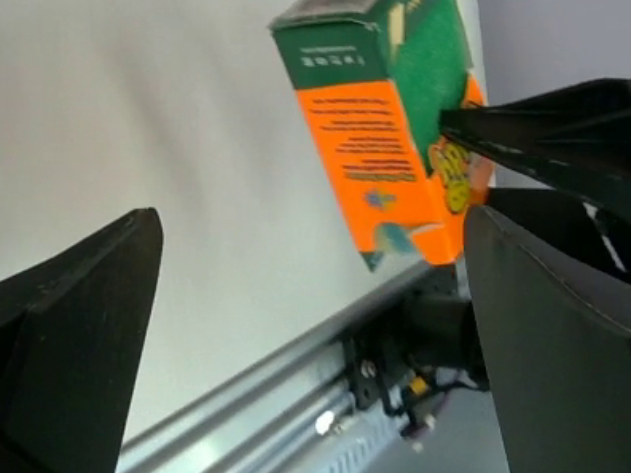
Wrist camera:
Robot, how far are your fingertips from the green-and-orange pack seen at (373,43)? Reply in plain English.
Answer:
Straight-line range from the fingertips to the green-and-orange pack: 8.8cm.
